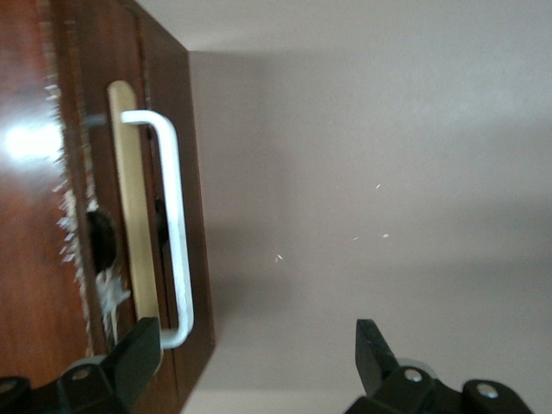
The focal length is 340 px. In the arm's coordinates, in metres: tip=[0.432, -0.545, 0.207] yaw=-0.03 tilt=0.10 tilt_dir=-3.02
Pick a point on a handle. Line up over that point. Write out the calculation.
Handle: pixel (173, 338)
Spot straight below the gripper: (289, 245)
Offset right in the picture: about -0.069 m
Offset up in the picture: about -0.032 m
Picture right, in the arm's axes = (cos(yaw), sin(yaw)) = (cos(-0.03), sin(-0.03)) = (1.000, -0.030)
Picture up, in the arm's axes = (-sin(yaw), cos(yaw)) = (0.030, 1.000)
Move = offset right * picture right + offset up * picture up = -0.069 * (1.000, -0.030) + (-0.032) * (0.030, 1.000) = (-0.070, -0.030) m
New position = tip + move = (0.432, -0.545) + (-0.070, -0.030) = (0.362, -0.575) m
Distance to move = sqrt((-0.070)^2 + (-0.030)^2) = 0.076 m
Lined up before the move (within 0.02 m)? 0.076 >= 0.02, so no
